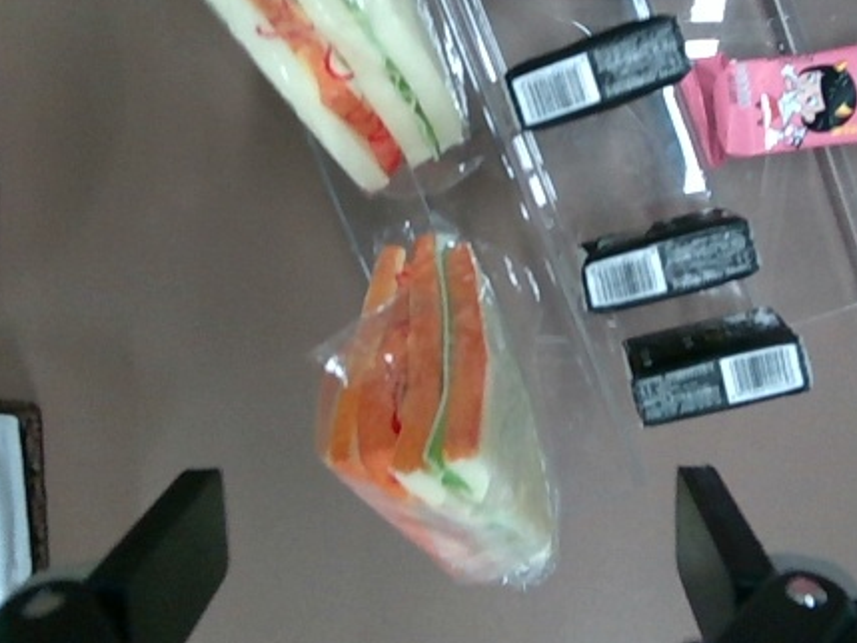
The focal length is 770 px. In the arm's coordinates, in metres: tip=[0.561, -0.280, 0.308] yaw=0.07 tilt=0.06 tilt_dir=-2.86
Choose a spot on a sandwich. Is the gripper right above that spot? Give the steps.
Sandwich: at (438, 408)
Where the gripper would land: (524, 225)
Error right in the picture ≈ -0.016 m
Error up in the picture ≈ -0.017 m
Picture right, in the arm's axes = (cos(yaw), sin(yaw)) = (cos(0.07), sin(0.07)) = (0.998, 0.070)
Picture up, in the arm's axes = (-sin(yaw), cos(yaw)) = (-0.070, 0.998)
Move = error right × picture right + error up × picture up = -0.016 × (0.998, 0.070) + (-0.017) × (-0.070, 0.998) = (-0.015, -0.018) m
New position = tip + move = (0.561, -0.280) + (-0.015, -0.018) = (0.546, -0.298) m
Distance to move = √((-0.015)² + (-0.018)²) = 0.023 m
Lined up (within 0.02 m)? 0.023 ≥ 0.02, so no
